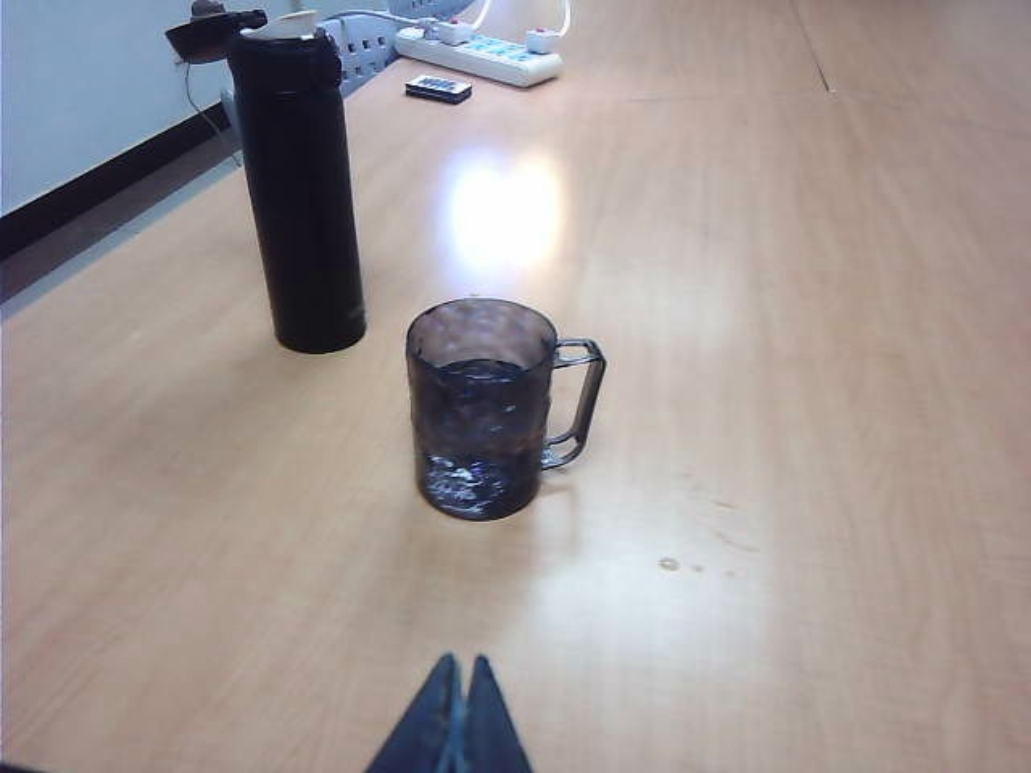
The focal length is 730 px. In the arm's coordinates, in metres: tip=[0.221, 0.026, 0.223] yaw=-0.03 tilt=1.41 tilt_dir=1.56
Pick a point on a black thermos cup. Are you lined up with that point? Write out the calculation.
Black thermos cup: at (284, 76)
Spot straight below the gripper: below the image
Gap right in the image ≈ -0.129 m
Gap up in the image ≈ 0.376 m
Image right, in the arm's axes = (cos(yaw), sin(yaw)) = (cos(-0.03), sin(-0.03)) = (1.000, -0.030)
Image up, in the arm's axes = (-sin(yaw), cos(yaw)) = (0.030, 1.000)
Move = gap right · image right + gap up · image up = -0.129 · (1.000, -0.030) + 0.376 · (0.030, 1.000) = (-0.118, 0.380) m
Target = tip + move = (0.221, 0.026) + (-0.118, 0.380) = (0.103, 0.406) m
Length of the move = √((-0.118)² + 0.380²) = 0.398 m
Lined up (within 0.02 m)? 0.398 ≥ 0.02, so no
